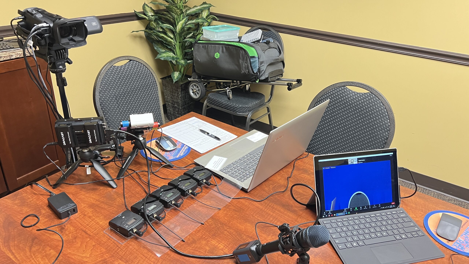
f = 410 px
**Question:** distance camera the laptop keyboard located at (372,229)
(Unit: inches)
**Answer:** 50 in

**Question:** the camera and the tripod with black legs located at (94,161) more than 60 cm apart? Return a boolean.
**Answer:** True

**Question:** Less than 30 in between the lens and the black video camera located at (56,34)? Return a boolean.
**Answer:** False

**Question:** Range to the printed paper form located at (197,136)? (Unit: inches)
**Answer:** 69 in

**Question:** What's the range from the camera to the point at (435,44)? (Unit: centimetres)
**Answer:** 233 cm

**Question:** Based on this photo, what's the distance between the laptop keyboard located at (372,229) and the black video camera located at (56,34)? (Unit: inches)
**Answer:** 46 in

